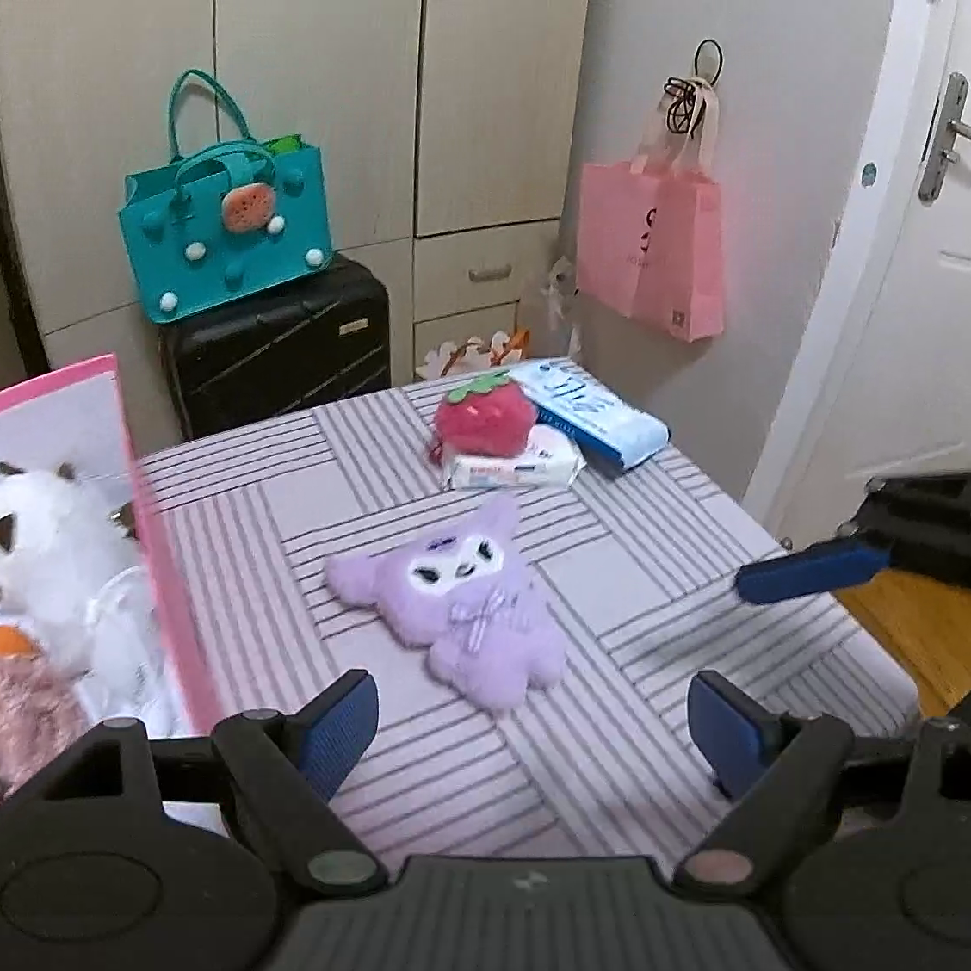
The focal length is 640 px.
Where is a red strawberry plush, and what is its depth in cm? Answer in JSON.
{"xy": [481, 418], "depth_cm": 36.3}
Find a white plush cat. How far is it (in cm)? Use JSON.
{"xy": [55, 543], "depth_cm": 23.2}
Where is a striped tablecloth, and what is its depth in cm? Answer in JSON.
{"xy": [649, 552], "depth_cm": 36.8}
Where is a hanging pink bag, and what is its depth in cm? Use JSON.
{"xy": [649, 250], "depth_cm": 95.0}
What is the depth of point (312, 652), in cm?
29.6
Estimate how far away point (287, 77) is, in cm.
74.3
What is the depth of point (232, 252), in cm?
74.7
